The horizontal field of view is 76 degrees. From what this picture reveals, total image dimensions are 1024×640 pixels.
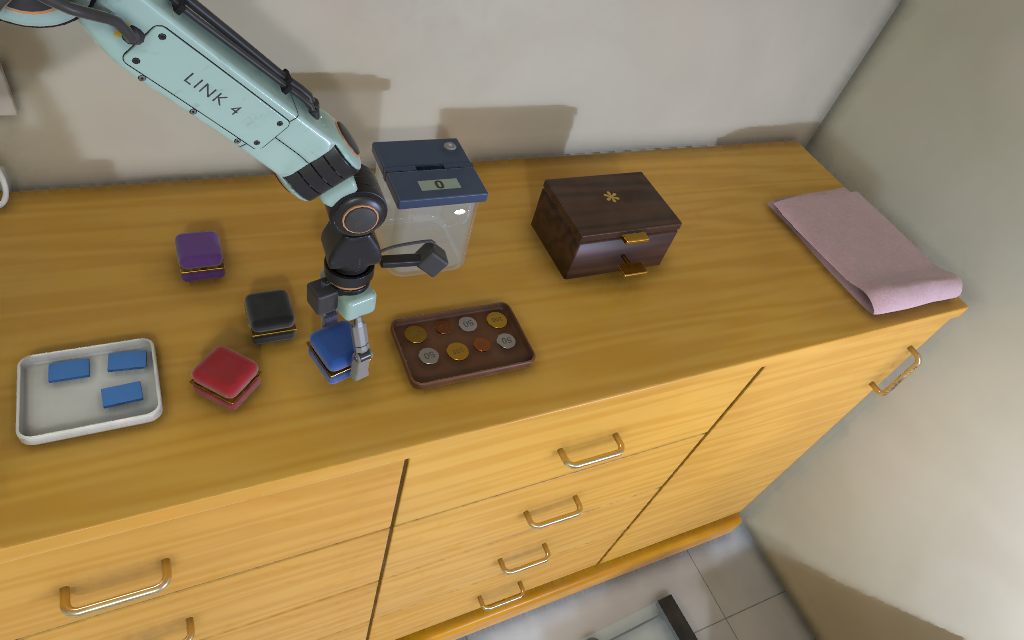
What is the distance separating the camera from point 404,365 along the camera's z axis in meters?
0.763

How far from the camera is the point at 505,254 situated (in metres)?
0.941

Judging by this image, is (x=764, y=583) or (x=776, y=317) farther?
(x=764, y=583)

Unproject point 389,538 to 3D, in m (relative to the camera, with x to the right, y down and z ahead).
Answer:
(-0.168, 0.300, 0.909)

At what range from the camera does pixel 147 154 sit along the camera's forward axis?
848 mm

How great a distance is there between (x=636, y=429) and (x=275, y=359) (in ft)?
1.659

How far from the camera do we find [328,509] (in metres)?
0.757

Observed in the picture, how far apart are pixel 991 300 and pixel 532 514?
86.1 centimetres

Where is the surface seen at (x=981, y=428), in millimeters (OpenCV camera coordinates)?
(836, 193, 1179)

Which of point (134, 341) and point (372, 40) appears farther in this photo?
point (372, 40)

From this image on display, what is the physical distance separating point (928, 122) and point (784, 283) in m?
0.446

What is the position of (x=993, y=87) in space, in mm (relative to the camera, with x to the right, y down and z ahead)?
(782, -378, 1075)

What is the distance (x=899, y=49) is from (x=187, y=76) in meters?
1.253

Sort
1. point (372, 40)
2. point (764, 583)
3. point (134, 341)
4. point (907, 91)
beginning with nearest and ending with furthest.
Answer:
1. point (134, 341)
2. point (372, 40)
3. point (907, 91)
4. point (764, 583)

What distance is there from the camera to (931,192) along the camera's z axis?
1191 millimetres

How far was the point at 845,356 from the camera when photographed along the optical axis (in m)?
1.073

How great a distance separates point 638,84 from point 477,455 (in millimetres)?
670

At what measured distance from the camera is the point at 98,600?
705mm

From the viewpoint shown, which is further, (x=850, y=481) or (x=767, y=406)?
(x=850, y=481)

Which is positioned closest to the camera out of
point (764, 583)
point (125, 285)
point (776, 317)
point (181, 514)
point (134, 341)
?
point (181, 514)

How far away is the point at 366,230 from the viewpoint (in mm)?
552

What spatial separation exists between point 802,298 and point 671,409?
0.288 meters

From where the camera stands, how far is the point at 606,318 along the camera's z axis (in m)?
0.903
